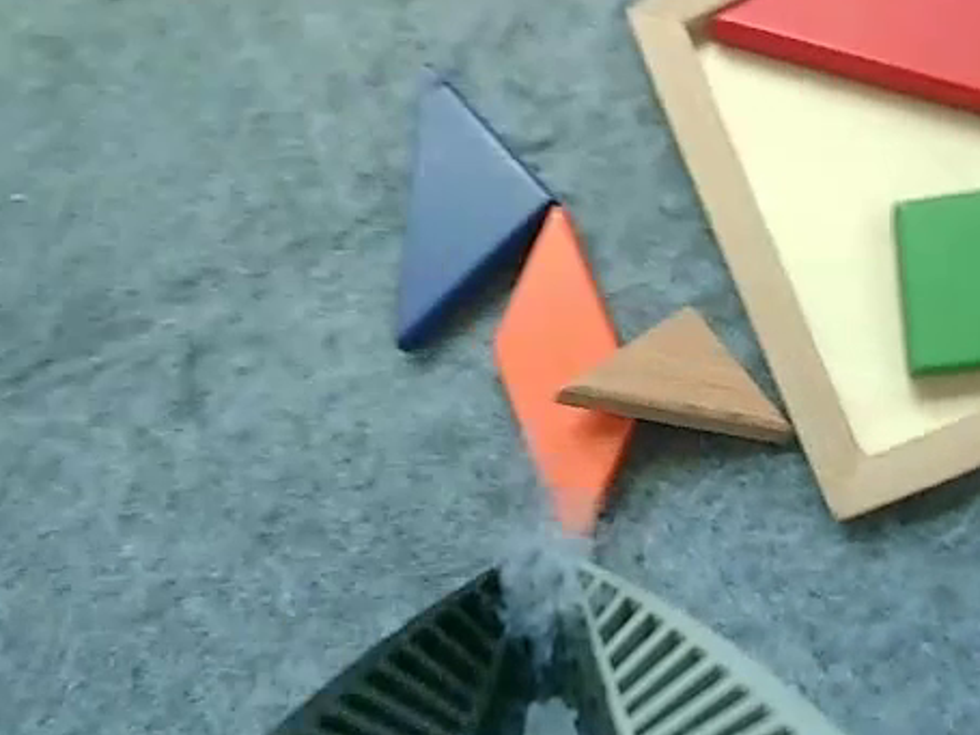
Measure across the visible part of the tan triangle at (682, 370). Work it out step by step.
Physical span ≈ 2.4 cm
Edges: (673, 426), (693, 311)
Apparent span = sqrt((693 - 673)^2 + (426 - 311)^2) = 117 px
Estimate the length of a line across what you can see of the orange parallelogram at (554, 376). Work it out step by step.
Physical span ≈ 2.3 cm
Edges: (510, 394), (612, 354)
Apparent span = sqrt((612 - 510)^2 + (394 - 354)^2) = 110 px
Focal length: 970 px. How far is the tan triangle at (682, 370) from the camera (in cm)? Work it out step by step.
Distance from the camera = focal length * physical span / apparent span = 970 * 2.4 / 117 = 19.9 cm
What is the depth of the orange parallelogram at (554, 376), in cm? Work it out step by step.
Distance from the camera = focal length * physical span / apparent span = 970 * 2.3 / 110 = 20.3 cm
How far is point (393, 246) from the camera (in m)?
0.222
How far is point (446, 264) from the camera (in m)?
0.209
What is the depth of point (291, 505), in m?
0.218
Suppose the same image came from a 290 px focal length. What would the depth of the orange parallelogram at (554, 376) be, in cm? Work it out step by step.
Distance from the camera = focal length * physical span / apparent span = 290 * 2.3 / 110 = 6.1 cm
